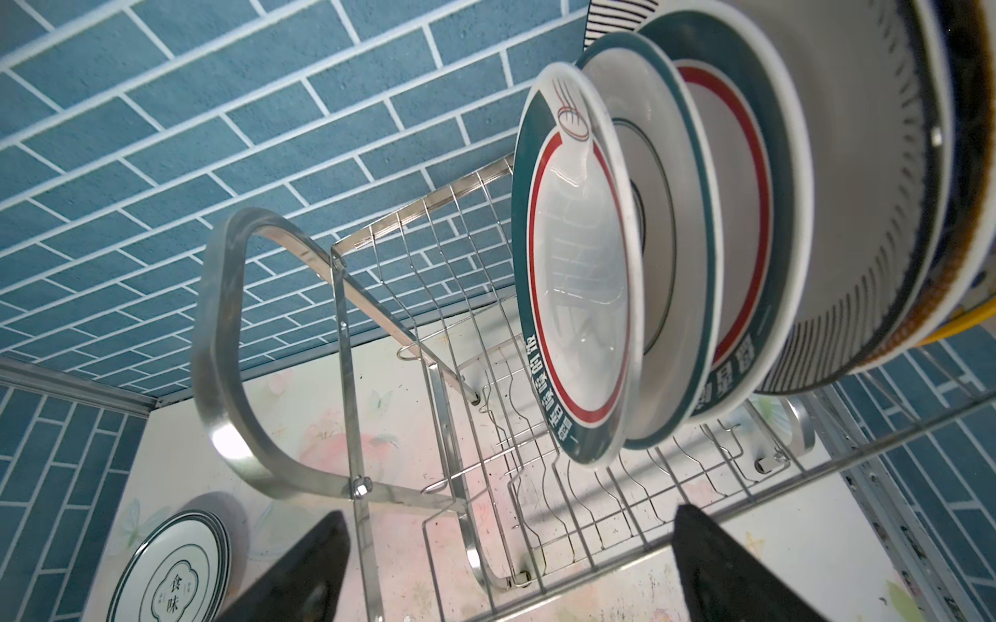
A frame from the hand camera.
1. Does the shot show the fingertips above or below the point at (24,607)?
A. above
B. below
A
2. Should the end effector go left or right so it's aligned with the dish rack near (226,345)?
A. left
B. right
A
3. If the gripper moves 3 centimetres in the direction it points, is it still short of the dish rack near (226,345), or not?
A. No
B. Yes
B
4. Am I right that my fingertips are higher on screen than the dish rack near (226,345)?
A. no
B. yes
A
